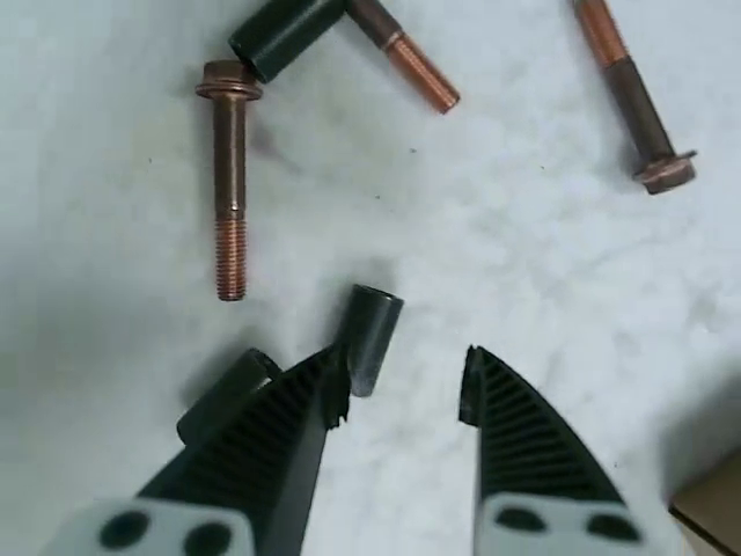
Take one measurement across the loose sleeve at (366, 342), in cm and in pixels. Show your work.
Real span ≈ 1.7 cm
Endpoints: (337, 332), (387, 349)
Span in pixels = √((387 − 337)² + (349 − 332)²) = 53 px
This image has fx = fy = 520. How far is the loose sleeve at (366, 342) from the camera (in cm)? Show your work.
Depth = focal length × real span / span in pixels = 520 × 1.7 / 53 = 16.7 cm
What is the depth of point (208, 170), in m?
0.163
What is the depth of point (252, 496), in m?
0.084
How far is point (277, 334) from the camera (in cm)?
16.9
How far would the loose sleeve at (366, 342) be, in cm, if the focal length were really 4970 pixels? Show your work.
Depth = focal length × real span / span in pixels = 4970 × 1.7 / 53 = 159.4 cm
